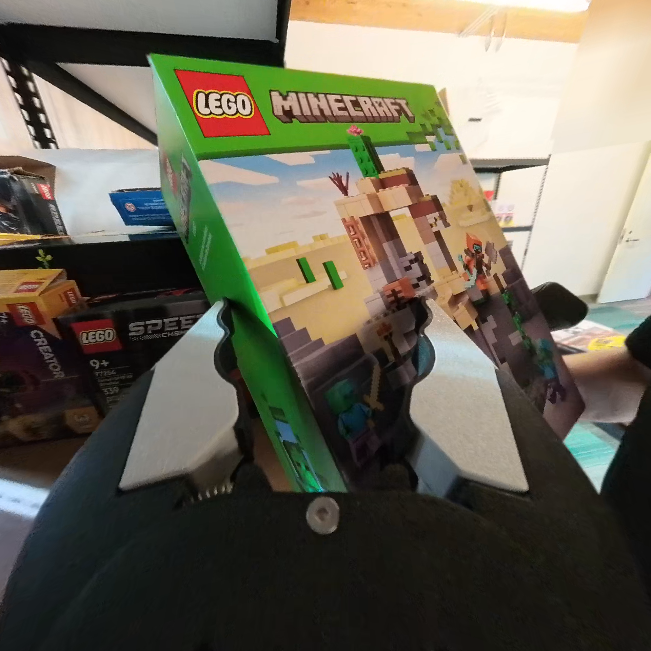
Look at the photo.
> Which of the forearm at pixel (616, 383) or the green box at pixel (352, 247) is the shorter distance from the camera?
Closer: the green box
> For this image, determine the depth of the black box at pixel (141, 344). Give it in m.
It's 0.244 meters away.
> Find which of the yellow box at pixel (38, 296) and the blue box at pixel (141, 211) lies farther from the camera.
The more distant is the blue box.
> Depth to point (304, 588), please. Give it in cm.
That's 4.1 centimeters.
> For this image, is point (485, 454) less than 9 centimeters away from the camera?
yes
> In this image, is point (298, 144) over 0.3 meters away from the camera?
no
